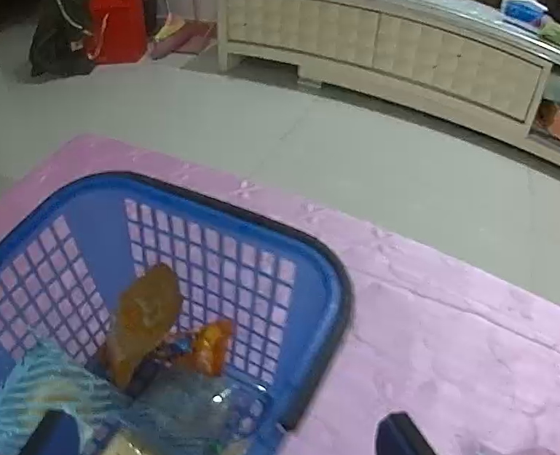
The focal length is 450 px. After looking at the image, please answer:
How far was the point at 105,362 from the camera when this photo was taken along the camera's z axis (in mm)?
281

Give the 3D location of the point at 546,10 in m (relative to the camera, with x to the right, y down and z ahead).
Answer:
(0.854, -0.716, 1.109)

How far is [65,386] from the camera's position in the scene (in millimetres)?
222

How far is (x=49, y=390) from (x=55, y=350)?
25 mm

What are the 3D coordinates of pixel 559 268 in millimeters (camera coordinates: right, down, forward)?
(748, 79, 1017)

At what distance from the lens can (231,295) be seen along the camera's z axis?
255 mm

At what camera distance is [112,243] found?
0.885 ft

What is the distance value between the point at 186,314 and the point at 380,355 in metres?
0.143

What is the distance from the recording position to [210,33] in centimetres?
188.2

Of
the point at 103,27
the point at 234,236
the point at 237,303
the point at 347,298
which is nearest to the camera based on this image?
the point at 347,298

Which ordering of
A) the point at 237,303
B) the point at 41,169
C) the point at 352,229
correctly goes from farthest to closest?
the point at 41,169 → the point at 352,229 → the point at 237,303

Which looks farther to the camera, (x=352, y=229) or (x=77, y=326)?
(x=352, y=229)

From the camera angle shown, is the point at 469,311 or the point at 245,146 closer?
the point at 469,311

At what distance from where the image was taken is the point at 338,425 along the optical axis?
0.891 ft

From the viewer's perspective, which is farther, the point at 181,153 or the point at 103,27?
the point at 103,27

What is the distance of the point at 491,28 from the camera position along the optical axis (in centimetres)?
114.8

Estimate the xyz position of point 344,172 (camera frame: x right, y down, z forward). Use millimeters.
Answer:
(177, -151, 1207)

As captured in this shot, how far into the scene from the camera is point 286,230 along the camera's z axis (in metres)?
0.219

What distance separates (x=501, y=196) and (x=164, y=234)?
1.191 metres

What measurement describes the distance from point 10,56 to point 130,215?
2.310 meters

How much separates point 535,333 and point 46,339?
1.254 ft

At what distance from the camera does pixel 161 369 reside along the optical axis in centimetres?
26.3

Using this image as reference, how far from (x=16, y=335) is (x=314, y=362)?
17.8 cm
